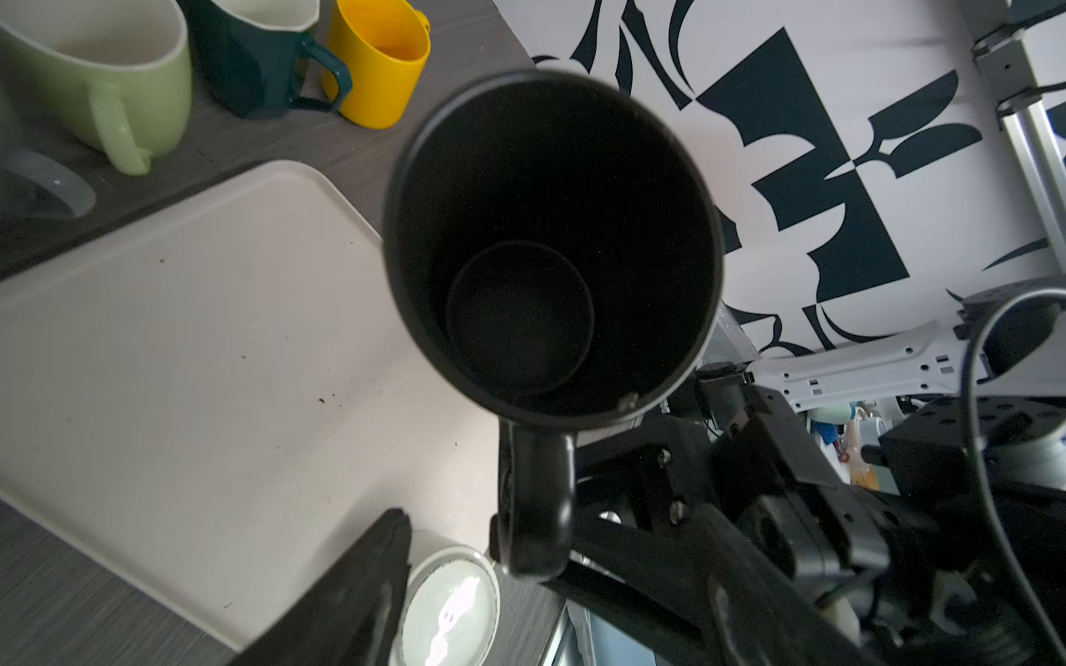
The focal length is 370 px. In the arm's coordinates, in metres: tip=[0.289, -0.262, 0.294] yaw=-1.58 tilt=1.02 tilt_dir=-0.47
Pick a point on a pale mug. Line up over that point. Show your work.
Pale mug: pixel (449, 600)
Where the gripper would land: (512, 527)
Error right in the image: about 0.064 m (measured in the arm's xy plane; from this camera angle, the point appears left of the landing spot)
Error up in the image: about -0.056 m
Image right, in the arm's axes = (cos(yaw), sin(yaw)) = (cos(-1.58), sin(-1.58)) = (-0.009, -1.000)
Image up, in the arm's axes = (-sin(yaw), cos(yaw)) = (1.000, -0.009)
Move = error right * image right + error up * image up = 0.064 * (-0.009, -1.000) + (-0.056) * (1.000, -0.009) = (-0.057, -0.063) m
Goal = tip + move = (0.289, -0.262) + (-0.057, -0.063) = (0.232, -0.325) m
Distance to move = sqrt((-0.057)^2 + (-0.063)^2) = 0.085 m
Lined up to begin with (within 0.02 m)? 0.085 >= 0.02, so no
